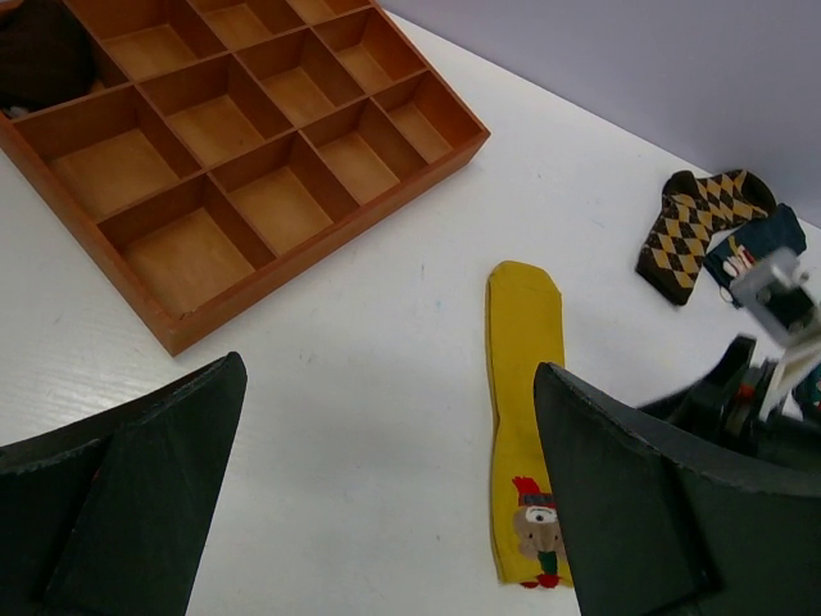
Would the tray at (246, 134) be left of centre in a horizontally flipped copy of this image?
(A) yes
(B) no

B

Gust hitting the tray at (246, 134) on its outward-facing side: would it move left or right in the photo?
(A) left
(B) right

B

